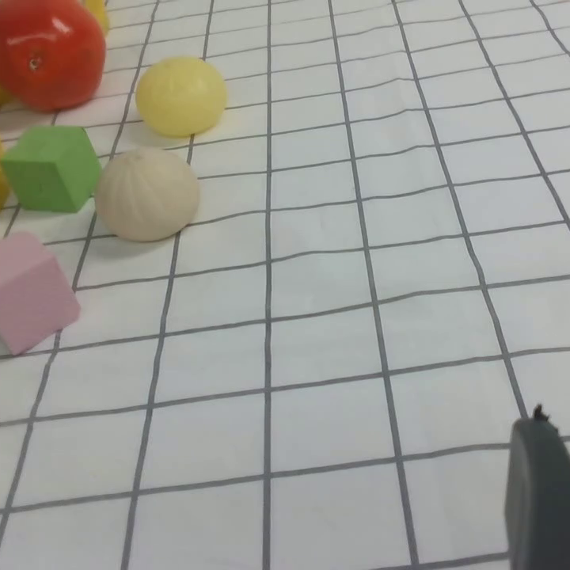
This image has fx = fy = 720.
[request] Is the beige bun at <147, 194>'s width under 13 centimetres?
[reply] yes
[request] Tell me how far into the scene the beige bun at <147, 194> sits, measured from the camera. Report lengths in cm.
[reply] Around 35.1 centimetres.
